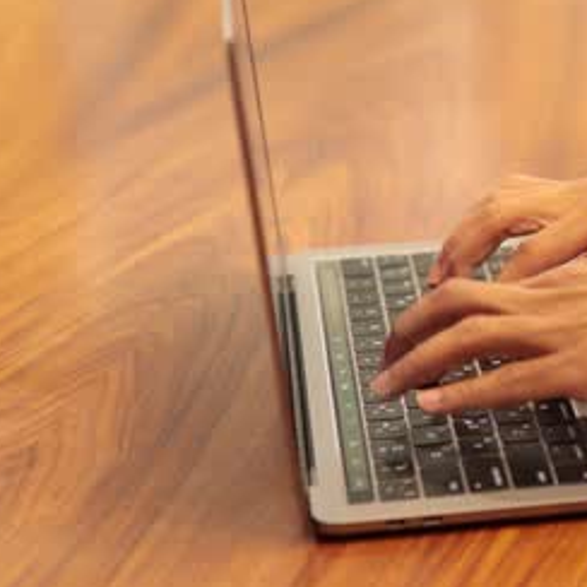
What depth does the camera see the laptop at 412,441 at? 1.28 m
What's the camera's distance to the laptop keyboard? 1.28 m
